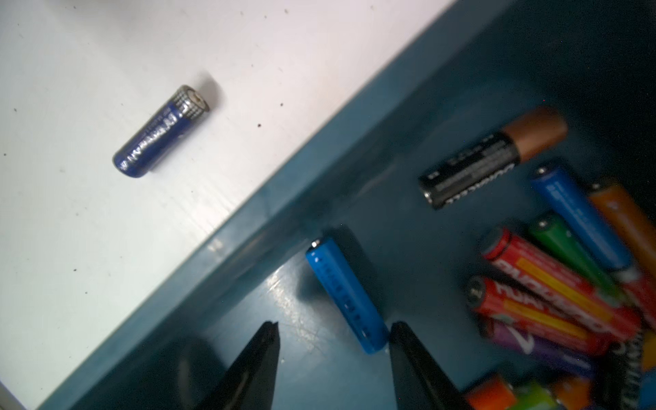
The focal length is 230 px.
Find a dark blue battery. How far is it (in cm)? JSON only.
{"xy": [161, 131], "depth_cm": 9.9}
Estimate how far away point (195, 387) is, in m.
0.12
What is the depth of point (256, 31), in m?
0.09
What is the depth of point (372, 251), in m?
0.10
